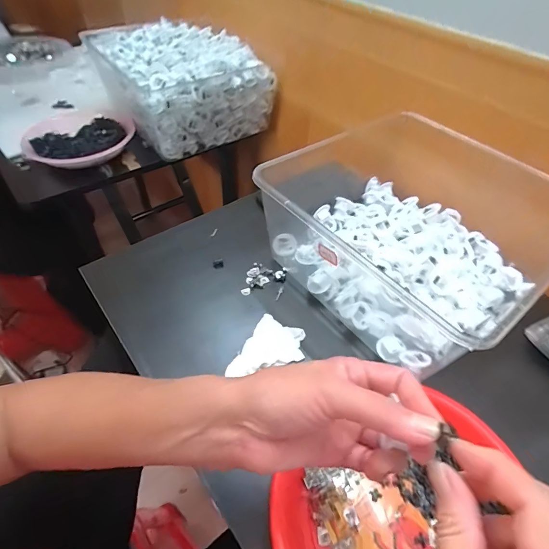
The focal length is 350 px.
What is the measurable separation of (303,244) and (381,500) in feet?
1.014

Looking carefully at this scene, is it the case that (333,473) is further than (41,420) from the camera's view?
Yes

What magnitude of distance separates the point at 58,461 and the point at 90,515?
255mm

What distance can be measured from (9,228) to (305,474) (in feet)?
3.122

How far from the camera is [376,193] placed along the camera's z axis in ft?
1.898

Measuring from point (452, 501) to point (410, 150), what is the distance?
53.3 centimetres

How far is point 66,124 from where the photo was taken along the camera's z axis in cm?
71.0

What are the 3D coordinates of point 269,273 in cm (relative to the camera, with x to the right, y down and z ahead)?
(-0.6, -0.2, 49.6)

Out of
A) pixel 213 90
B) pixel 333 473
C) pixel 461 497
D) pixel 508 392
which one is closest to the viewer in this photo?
pixel 461 497

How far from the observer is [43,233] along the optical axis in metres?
0.929

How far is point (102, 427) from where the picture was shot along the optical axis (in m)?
0.250

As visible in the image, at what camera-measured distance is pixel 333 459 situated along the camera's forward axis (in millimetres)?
232

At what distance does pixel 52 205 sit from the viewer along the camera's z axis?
0.878m

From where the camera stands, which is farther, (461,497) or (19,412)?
(19,412)

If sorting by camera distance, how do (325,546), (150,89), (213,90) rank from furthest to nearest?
(213,90)
(150,89)
(325,546)

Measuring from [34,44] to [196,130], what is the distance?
516mm

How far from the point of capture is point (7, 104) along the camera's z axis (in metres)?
0.758

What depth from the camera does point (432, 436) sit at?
0.183 metres

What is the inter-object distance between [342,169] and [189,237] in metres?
0.305

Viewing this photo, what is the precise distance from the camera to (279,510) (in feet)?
1.005

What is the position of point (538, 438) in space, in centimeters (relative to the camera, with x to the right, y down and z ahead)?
(34.4, 21.4, 45.9)

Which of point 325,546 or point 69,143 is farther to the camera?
point 69,143

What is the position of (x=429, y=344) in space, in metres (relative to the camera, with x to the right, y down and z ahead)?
(0.178, 0.080, 0.403)
